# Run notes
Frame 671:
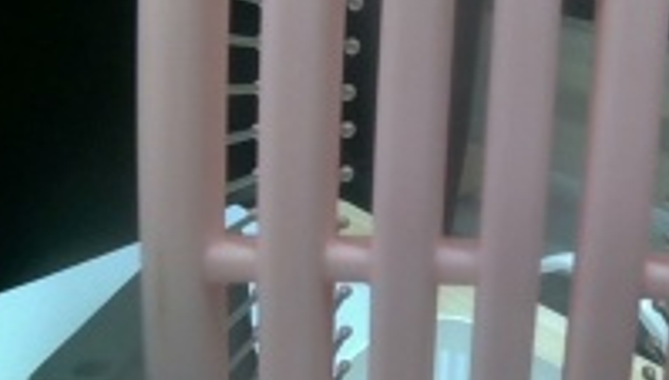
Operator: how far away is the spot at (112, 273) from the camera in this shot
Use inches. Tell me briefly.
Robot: Roughly 22.6 inches from the viewpoint.
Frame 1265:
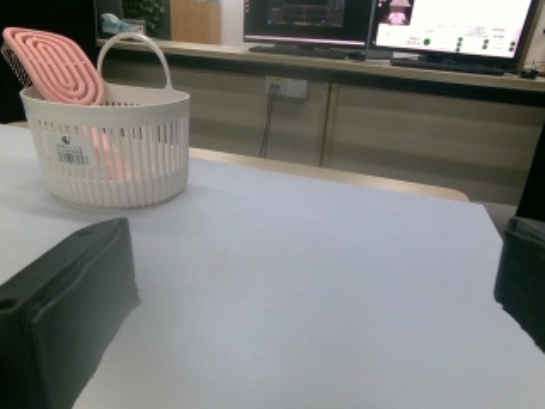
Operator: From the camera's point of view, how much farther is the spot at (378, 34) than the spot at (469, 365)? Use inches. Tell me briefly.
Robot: I'd say 57.0 inches.
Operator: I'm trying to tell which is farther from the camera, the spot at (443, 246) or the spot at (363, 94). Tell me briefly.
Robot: The spot at (363, 94), it's more distant.
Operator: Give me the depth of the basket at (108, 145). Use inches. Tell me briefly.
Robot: Depth: 12.9 inches.
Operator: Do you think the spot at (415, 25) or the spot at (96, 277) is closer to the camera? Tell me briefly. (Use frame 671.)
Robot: The spot at (415, 25) is nearer the lens.
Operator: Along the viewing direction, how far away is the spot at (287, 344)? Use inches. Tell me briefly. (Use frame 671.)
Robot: Maybe 2.7 inches.
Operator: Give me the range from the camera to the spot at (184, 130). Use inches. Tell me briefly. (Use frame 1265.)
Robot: That's 14.9 inches.
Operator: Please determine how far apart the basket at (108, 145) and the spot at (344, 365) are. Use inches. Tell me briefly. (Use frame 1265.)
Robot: It's about 10.4 inches.
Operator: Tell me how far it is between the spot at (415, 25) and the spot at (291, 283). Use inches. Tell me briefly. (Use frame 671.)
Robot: approx 1.0 inches
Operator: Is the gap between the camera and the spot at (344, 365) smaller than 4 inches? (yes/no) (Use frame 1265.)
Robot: No.
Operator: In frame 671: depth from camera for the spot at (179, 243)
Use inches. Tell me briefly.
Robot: 2.8 inches from the camera.
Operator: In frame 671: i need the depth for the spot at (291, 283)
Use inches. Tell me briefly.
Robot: I'd estimate 2.6 inches.
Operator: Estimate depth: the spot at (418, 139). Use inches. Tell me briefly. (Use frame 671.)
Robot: That's 2.5 inches.
